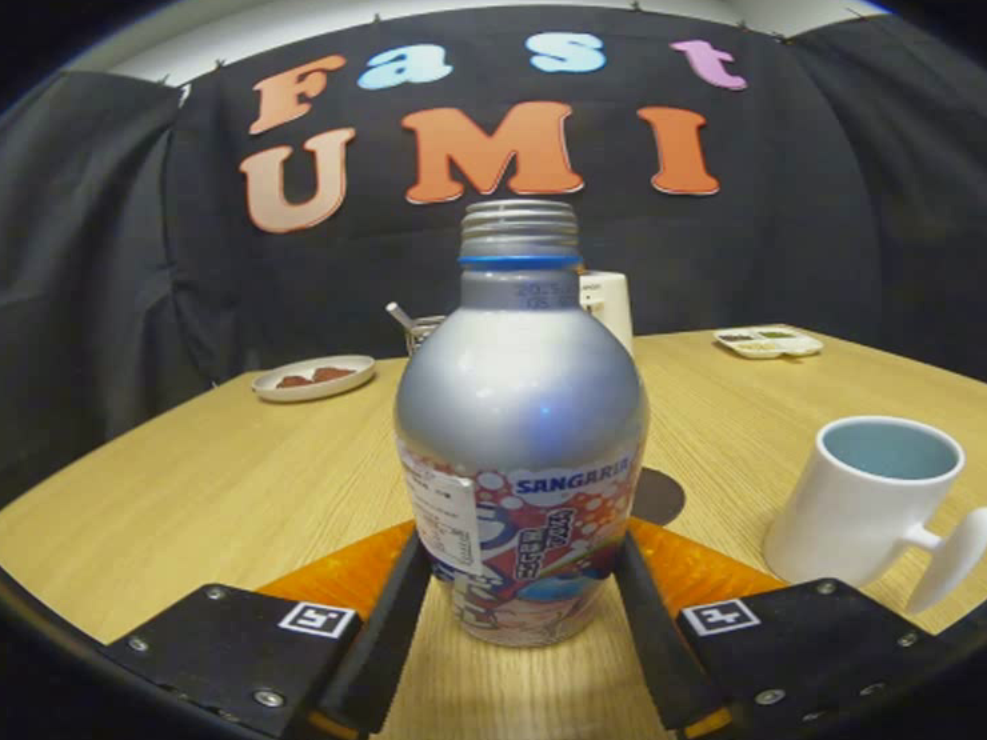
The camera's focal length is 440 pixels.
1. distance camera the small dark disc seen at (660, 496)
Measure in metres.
Approx. 0.237 m.
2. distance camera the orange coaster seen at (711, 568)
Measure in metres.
Approx. 0.095 m.
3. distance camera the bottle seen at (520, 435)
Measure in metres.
Approx. 0.086 m.
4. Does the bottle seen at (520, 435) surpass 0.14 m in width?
No.
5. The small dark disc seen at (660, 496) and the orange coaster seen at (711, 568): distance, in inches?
Approx. 5.9 in.
